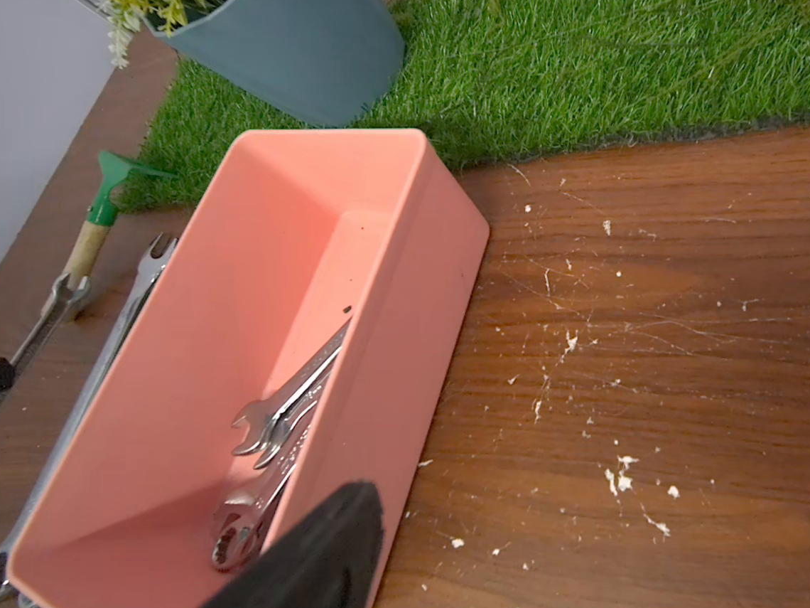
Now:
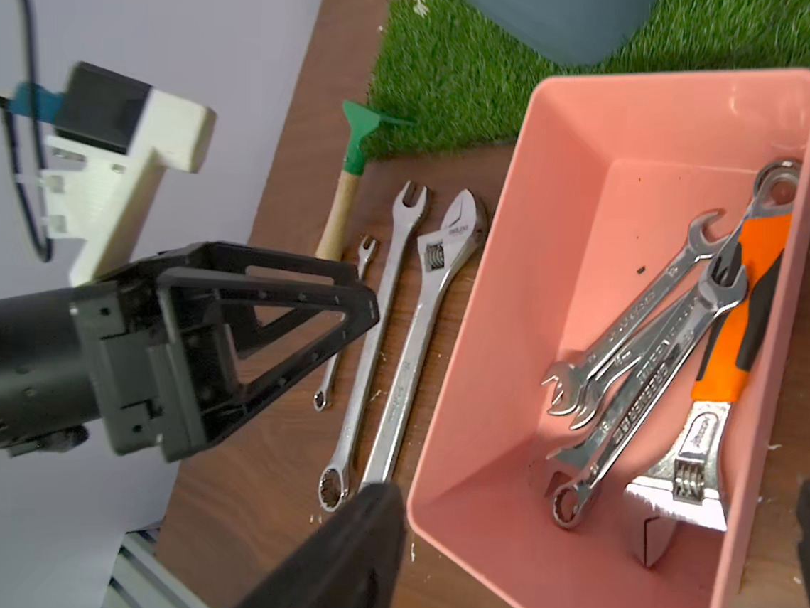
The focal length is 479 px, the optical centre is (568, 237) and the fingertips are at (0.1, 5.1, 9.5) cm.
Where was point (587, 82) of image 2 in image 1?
[279, 135]
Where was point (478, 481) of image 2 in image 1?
[128, 531]
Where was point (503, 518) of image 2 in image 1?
[157, 568]
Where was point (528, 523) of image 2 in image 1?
[189, 571]
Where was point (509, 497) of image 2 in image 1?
[177, 547]
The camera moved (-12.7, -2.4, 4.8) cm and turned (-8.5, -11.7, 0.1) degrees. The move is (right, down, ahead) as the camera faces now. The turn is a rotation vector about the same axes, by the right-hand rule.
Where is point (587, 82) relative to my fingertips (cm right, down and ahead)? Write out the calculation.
Same point in image 1: (279, 135)
Lens distortion: small
With the camera's turn undone = (279, 135) rotated by (8.5, 11.7, -0.1) degrees = (390, 72)
Disparity in x = 390 - 587 = -197 px
Pixels from centre = 390 - 568 = -178 px
Depth = (focal length * move right - pixels from centre * move ahead) / disparity = (479 * (-12.7) - (-178) * 4.8) / (-197) = (-6083.3 - (-854.4)) / (-197) = -5228.9 / (-197) = 26.5 cm
Right of the camera ~ 1.0 cm
Down from the camera ~ -8.0 cm
From the fingertips = (right, down, depth) - fingertips = (1.0, -8.0, 26.5) - (0.1, 5.1, 9.5) = (0.9, -13.1, 17.0) cm
If I closed now, would that point be between the fingertips? no
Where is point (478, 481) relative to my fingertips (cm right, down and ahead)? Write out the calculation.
Same point in image 1: (128, 531)
Lens distortion: small
With the camera's turn undone = (128, 531) rotated by (8.5, 11.7, -0.1) degrees = (303, 409)
Disparity in x = 303 - 478 = -175 px
Pixels from centre = 303 - 568 = -265 px
Depth = (focal length * move right - pixels from centre * move ahead) / disparity = (479 * (-12.7) - (-265) * 4.8) / (-175) = (-6083.3 - (-1272)) / (-175) = -4811.3 / (-175) = 27.5 cm
Right of the camera ~ -5.2 cm
Down from the camera ~ 13.1 cm
From the fingertips = (right, down, depth) - fingertips = (-5.2, 13.1, 27.5) - (0.1, 5.1, 9.5) = (-5.3, 8.0, 18.0) cm
If I closed now, would that point be between the fingertips? no
